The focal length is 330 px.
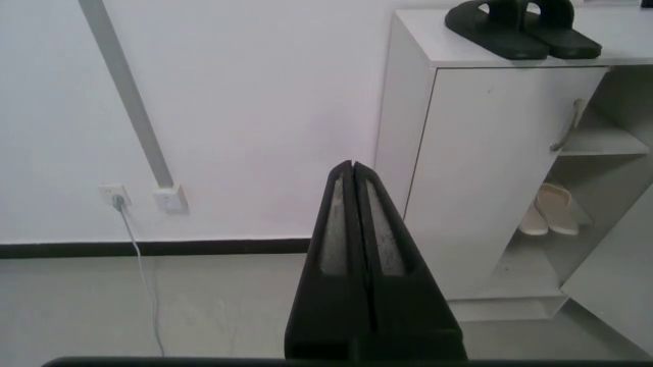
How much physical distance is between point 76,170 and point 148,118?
0.243 meters

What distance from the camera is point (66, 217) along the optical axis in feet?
2.752

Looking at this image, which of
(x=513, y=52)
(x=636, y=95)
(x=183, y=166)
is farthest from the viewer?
(x=183, y=166)

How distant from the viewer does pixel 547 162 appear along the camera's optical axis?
490mm

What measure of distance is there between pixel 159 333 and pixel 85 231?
34.4cm

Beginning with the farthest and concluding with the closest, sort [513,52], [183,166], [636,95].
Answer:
[183,166] > [636,95] > [513,52]

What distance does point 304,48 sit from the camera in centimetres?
60.2

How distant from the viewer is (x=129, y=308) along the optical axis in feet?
2.770

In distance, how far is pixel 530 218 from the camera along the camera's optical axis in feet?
2.228

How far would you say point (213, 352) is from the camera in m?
0.760

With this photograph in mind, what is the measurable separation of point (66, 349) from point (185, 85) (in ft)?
2.272

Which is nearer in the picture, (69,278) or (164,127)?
(164,127)

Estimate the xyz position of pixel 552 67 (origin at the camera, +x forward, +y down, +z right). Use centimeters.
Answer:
(39.0, -14.1, 27.0)

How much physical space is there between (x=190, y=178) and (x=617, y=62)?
78.4cm

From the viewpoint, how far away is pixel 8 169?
73.3 centimetres

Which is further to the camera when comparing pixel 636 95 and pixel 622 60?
pixel 636 95

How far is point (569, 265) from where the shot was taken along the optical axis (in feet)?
2.403

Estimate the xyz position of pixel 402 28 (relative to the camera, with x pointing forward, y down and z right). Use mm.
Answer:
(500, -241, 117)

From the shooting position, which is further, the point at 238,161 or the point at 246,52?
the point at 238,161

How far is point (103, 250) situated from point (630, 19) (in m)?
1.260

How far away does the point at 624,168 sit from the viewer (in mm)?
603

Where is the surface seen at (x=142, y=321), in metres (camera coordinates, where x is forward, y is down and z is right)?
(0.823, 0.340, -0.461)

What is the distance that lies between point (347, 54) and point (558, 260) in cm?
68.0
